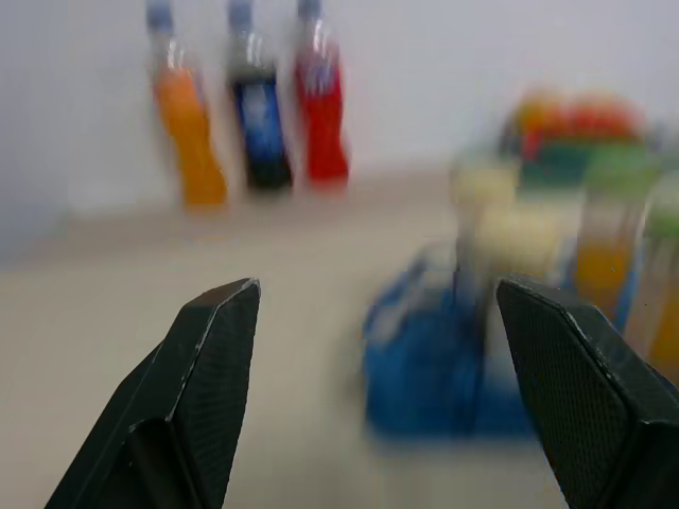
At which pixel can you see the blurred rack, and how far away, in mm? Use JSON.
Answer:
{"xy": [424, 371], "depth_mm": 210}

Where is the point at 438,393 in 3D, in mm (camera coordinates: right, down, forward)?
(47, 65, 198)

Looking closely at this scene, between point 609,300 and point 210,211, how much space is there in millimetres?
483

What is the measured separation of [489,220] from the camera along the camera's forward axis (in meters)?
0.220

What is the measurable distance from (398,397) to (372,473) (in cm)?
4.1

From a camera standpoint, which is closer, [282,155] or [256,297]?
[256,297]

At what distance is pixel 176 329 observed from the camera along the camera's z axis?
7.2 cm

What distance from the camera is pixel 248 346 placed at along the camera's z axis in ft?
0.307

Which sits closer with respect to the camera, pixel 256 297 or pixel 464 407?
pixel 256 297

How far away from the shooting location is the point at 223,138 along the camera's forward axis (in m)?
0.599

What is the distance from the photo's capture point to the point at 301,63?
1.756 ft

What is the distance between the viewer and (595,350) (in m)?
0.067

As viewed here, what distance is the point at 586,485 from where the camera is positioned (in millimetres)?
68

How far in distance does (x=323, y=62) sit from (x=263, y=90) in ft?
0.275

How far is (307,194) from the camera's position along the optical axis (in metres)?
0.607

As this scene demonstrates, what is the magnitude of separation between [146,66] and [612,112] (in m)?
0.621

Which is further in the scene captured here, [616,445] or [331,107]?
[331,107]

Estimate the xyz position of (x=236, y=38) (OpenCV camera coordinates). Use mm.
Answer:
(-127, -269, 517)
